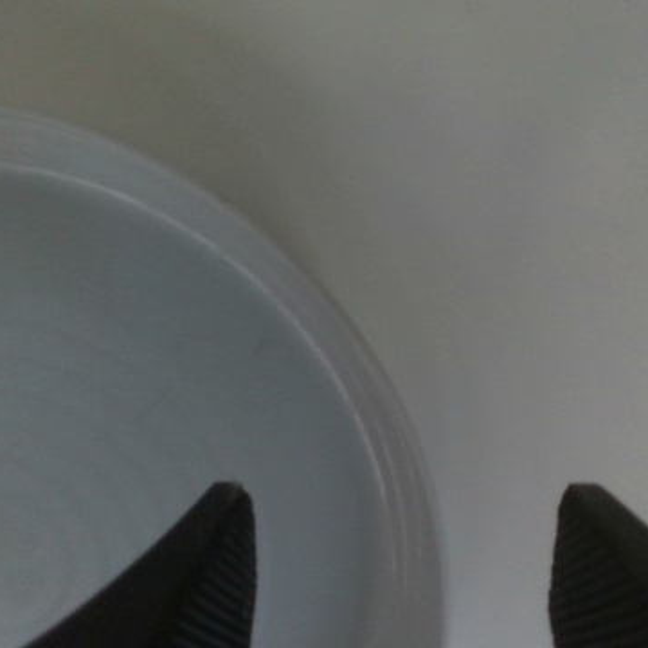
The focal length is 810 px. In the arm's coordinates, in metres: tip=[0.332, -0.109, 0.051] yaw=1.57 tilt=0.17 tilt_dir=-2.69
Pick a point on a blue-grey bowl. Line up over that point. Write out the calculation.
Blue-grey bowl: at (2, 414)
Spot straight below the gripper: (416, 416)
Offset right in the picture ~ -0.084 m
Offset up in the picture ~ 0.003 m
Picture right, in the arm's axes = (cos(yaw), sin(yaw)) = (cos(1.57), sin(1.57)) = (0.001, 1.000)
Picture up, in the arm's axes = (-sin(yaw), cos(yaw)) = (-1.000, 0.001)
Move = offset right * picture right + offset up * picture up = -0.084 * (0.001, 1.000) + 0.003 * (-1.000, 0.001) = (-0.003, -0.084) m
New position = tip + move = (0.332, -0.109) + (-0.003, -0.084) = (0.329, -0.193) m
Length of the move = sqrt((-0.003)**2 + (-0.084)**2) = 0.084 m
Lined up already (within 0.02 m)? 0.084 >= 0.02, so no
